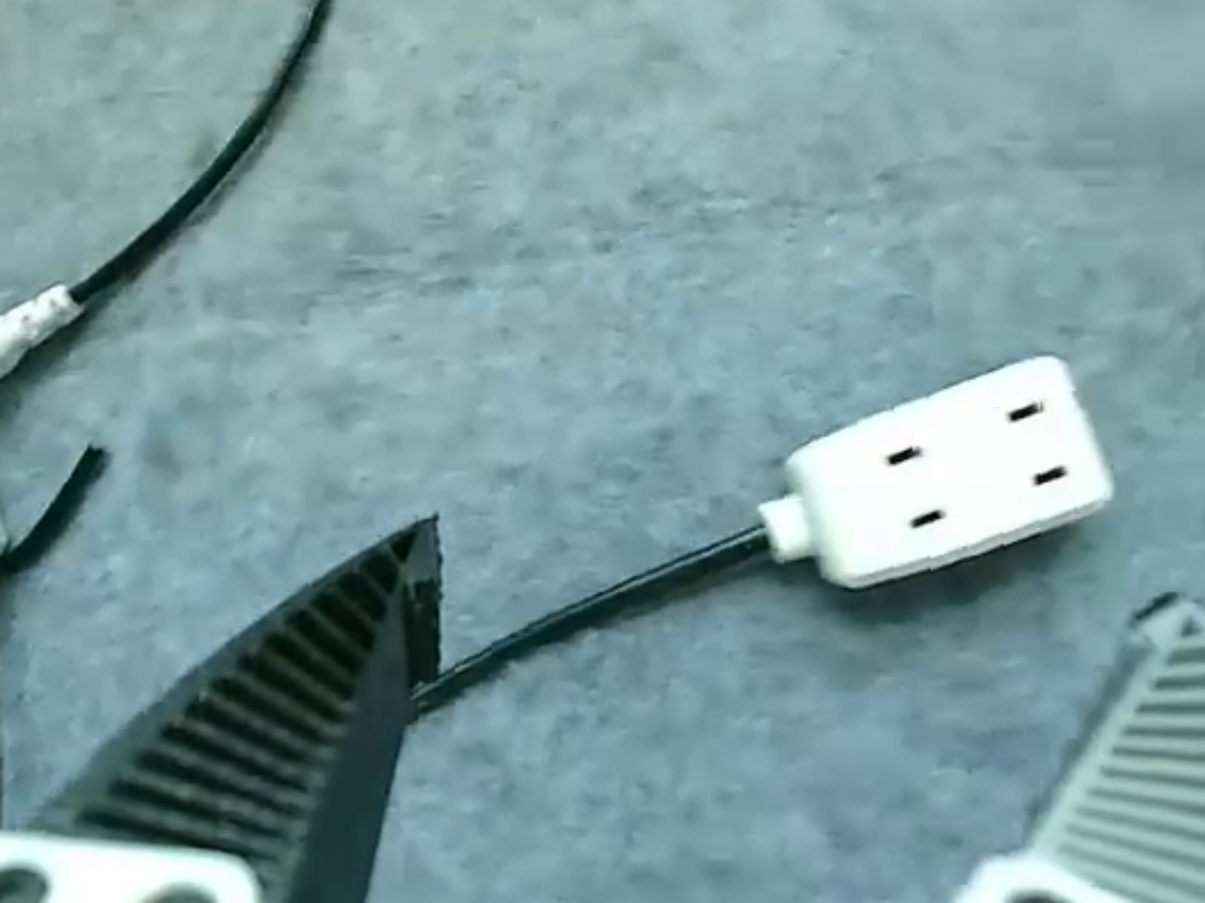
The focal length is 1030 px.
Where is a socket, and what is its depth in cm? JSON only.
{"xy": [950, 474], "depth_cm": 18.3}
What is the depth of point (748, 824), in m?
0.20
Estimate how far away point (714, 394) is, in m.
0.21
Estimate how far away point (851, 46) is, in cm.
21.2
